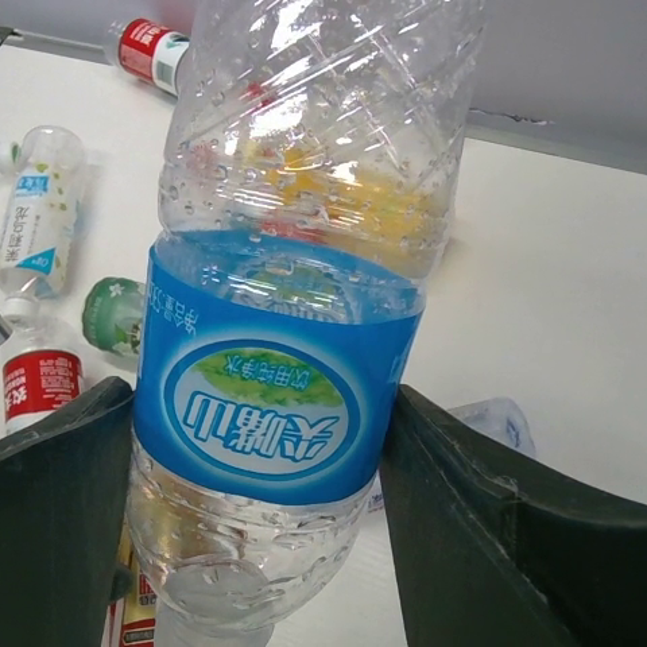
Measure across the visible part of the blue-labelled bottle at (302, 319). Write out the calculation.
True size: about 5.1 cm
Edges: (147, 293), (413, 338)
Size in pixels = sqrt((413 - 147)^2 + (338 - 293)^2) = 270 px
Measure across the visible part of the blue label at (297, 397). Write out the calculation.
True size: about 5.0 cm
Edges: (141, 359), (388, 419)
Size in pixels = sqrt((388 - 141)^2 + (419 - 359)^2) = 254 px
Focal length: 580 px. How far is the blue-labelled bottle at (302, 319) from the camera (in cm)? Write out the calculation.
Depth = focal length * true size / size in pixels = 580 * 5.1 / 270 = 11.0 cm
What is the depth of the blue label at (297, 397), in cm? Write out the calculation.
Depth = focal length * true size / size in pixels = 580 * 5.0 / 254 = 11.4 cm
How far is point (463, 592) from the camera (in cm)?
8.4
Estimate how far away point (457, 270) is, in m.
0.518
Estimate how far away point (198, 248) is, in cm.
10.7
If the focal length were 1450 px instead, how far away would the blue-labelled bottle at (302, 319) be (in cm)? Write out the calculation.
Depth = focal length * true size / size in pixels = 1450 * 5.1 / 270 = 27.4 cm
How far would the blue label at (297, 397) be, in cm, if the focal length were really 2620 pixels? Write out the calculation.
Depth = focal length * true size / size in pixels = 2620 * 5.0 / 254 = 51.6 cm
